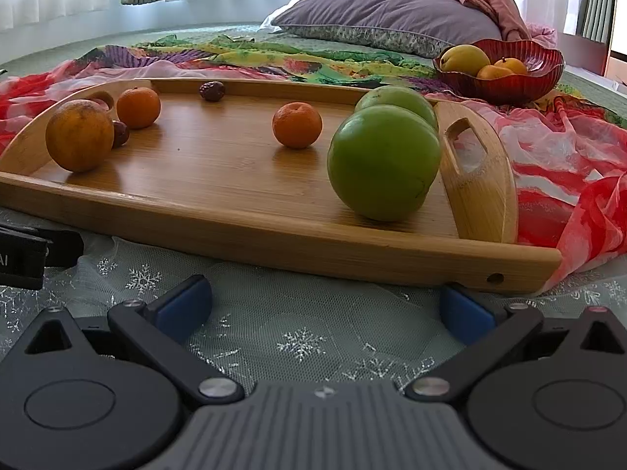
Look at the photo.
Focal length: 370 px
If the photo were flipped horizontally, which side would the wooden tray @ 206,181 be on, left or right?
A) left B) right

B) right

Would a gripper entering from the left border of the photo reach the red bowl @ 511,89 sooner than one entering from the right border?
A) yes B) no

B) no

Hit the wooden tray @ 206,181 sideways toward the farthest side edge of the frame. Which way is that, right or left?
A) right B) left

A) right

